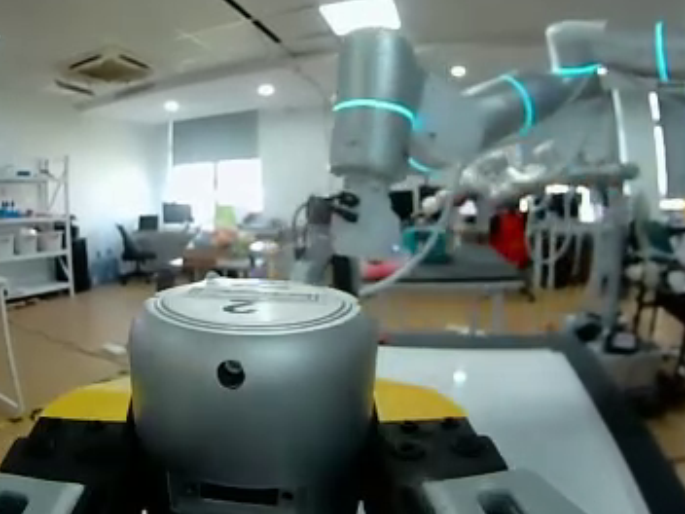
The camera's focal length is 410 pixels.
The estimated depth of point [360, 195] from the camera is 45.2 centimeters.
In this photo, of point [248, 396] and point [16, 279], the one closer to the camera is point [248, 396].
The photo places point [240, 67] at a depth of 394.5 centimeters.
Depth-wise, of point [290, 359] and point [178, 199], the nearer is point [290, 359].
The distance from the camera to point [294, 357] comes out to 7.2 centimeters.
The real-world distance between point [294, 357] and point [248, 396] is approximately 1.1 centimeters.
